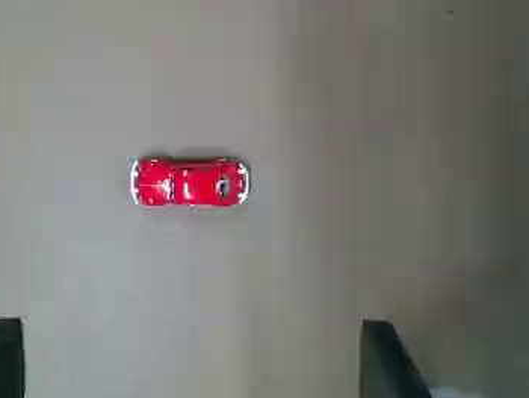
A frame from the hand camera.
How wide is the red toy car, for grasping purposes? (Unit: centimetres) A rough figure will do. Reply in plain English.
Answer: Probably around 5 cm.
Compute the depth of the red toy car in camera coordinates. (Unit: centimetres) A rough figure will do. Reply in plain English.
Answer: Roughly 58 cm.
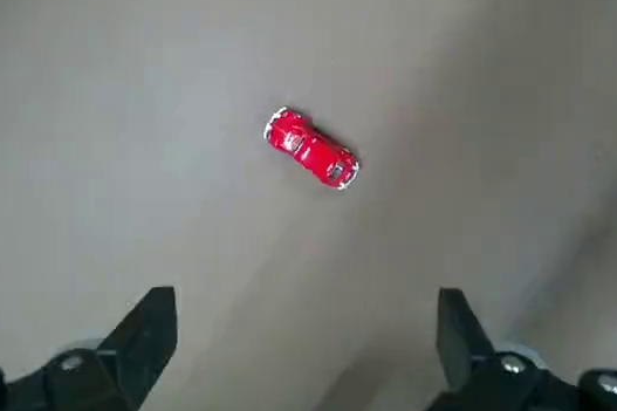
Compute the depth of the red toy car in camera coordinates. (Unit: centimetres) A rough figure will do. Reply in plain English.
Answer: Roughly 51 cm.
